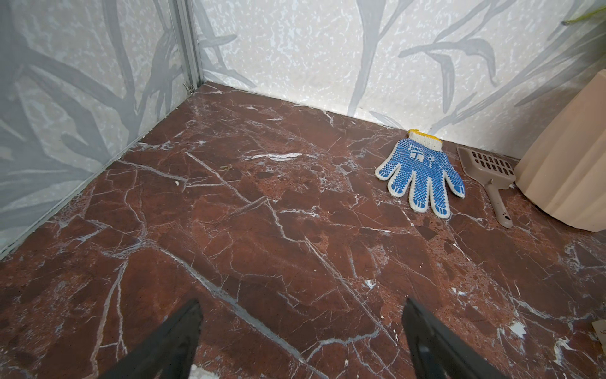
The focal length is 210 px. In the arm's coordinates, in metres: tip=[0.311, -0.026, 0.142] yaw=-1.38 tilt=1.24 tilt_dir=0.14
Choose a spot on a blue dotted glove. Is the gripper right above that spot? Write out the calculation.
Blue dotted glove: pixel (417, 162)
Spot straight below the gripper: (275, 361)
Gap right in the image ≈ 0.249 m
Gap up in the image ≈ 0.287 m
Image right, in the arm's axes = (cos(yaw), sin(yaw)) = (cos(-1.38), sin(-1.38)) = (0.190, -0.982)
Image up, in the arm's axes = (-sin(yaw), cos(yaw)) = (0.982, 0.190)
Move = gap right × image right + gap up × image up = 0.249 × (0.190, -0.982) + 0.287 × (0.982, 0.190) = (0.329, -0.190) m
New position = tip + move = (0.311, -0.026) + (0.329, -0.190) = (0.640, -0.216) m
Length of the move = √(0.329² + (-0.190)²) = 0.380 m
Lined up (within 0.02 m)? 0.380 ≥ 0.02, so no
